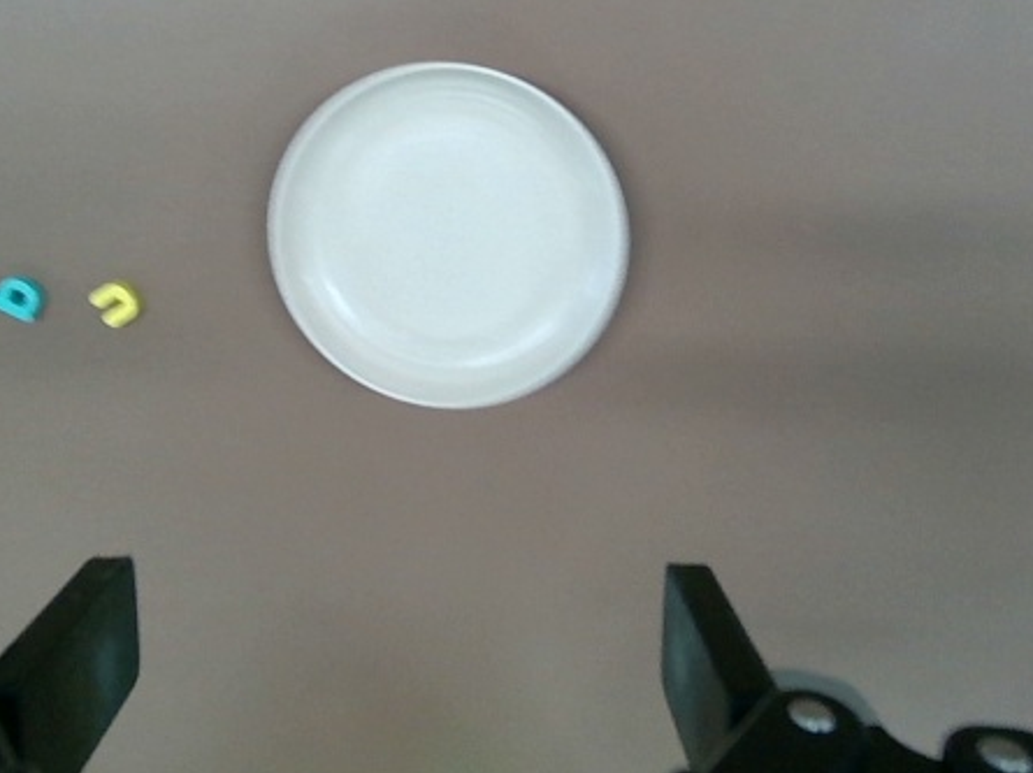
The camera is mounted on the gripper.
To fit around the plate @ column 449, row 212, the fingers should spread 0.202 meters.
